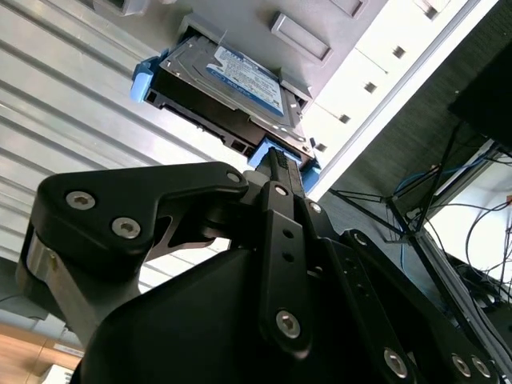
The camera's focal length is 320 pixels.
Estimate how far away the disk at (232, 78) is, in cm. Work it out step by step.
True size ≈ 9.6 cm
Opposite edges: (177, 46), (300, 119)
Size in pixels = √((300 - 177)² + (119 - 46)²) = 143 px
Depth = focal length · true size / size in pixels = 320 · 9.6 / 143 = 21.5 cm
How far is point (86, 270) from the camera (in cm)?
7.1
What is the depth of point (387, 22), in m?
0.286
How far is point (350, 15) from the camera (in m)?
0.273
